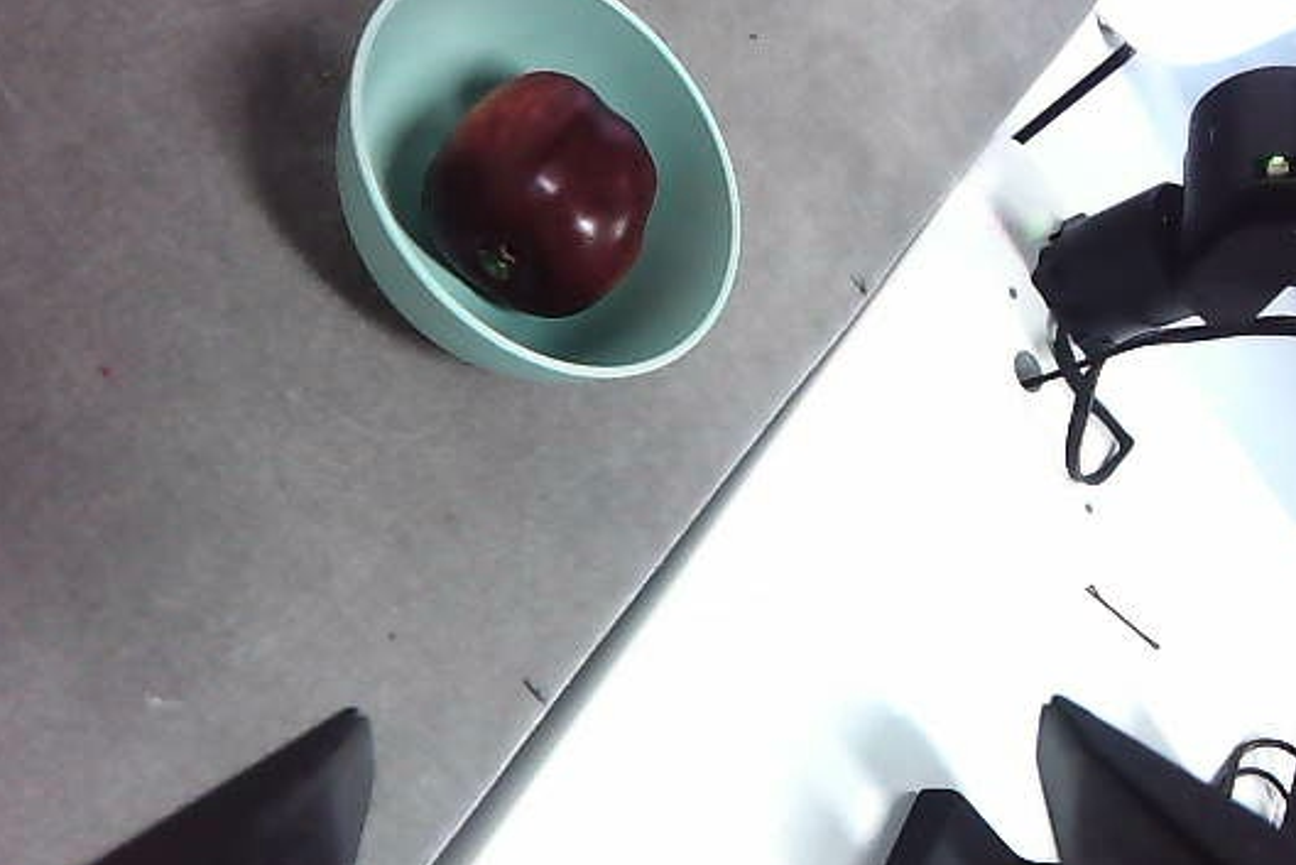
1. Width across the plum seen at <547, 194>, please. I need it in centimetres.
6.1 cm
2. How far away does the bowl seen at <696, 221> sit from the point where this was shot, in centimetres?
34.8 cm
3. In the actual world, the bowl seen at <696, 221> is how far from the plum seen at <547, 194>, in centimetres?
5.9 cm
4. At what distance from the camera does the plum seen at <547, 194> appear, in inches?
12.0 in
